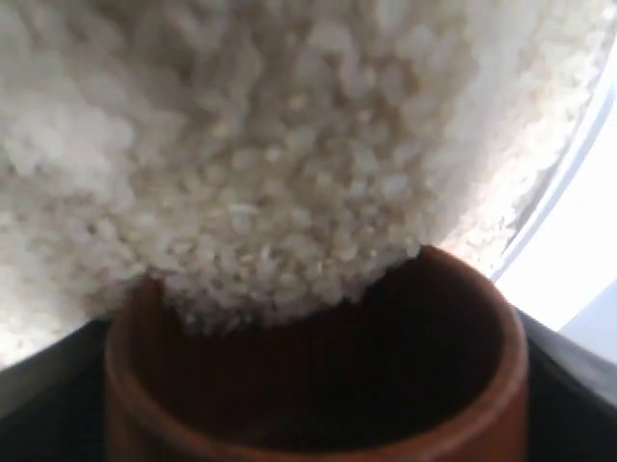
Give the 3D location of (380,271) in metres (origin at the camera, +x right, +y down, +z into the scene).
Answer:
(0.017, 0.014, 0.111)

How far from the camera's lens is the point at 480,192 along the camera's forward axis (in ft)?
0.412

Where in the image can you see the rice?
(241,145)

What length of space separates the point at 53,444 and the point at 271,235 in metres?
0.048

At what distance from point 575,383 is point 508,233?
7.5 cm

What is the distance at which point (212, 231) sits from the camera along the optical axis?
0.287 feet

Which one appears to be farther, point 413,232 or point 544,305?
point 544,305

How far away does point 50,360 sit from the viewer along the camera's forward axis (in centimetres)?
8.1

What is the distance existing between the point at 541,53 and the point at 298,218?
2.48 inches

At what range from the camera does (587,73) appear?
0.114 metres

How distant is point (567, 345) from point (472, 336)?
18 mm

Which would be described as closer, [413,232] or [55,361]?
[55,361]

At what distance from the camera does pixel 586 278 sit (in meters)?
0.316

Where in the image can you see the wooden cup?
[487,419]

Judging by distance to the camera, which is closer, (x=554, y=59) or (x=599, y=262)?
(x=554, y=59)

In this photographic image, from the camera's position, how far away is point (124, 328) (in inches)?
3.36

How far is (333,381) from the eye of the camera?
12.2 centimetres

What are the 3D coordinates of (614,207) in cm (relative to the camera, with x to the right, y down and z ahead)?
(16.3, -0.2, 25.6)

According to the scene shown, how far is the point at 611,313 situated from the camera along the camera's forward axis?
0.460 meters
